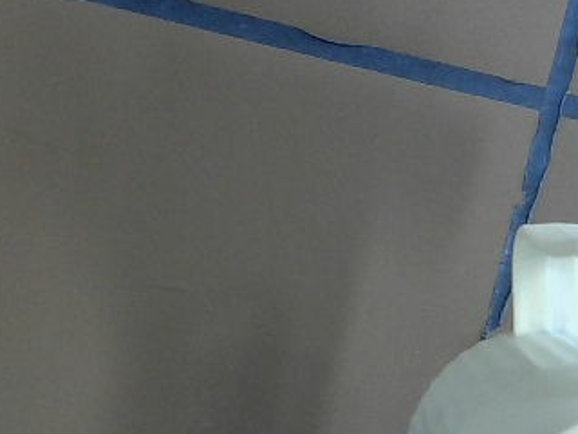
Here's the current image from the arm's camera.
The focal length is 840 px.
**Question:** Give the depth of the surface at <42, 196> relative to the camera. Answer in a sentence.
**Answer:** The photo places the surface at <42, 196> at a depth of 353 mm.

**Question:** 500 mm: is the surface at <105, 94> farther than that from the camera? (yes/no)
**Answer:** no

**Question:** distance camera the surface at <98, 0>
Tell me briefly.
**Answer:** The surface at <98, 0> is at a depth of 338 mm.

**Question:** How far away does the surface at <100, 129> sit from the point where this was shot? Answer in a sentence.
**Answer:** The range from the camera to the surface at <100, 129> is 348 mm.

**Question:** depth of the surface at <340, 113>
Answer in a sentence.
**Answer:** The range from the camera to the surface at <340, 113> is 347 mm.

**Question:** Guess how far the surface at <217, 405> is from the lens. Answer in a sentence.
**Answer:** The camera is separated from the surface at <217, 405> by 372 mm.

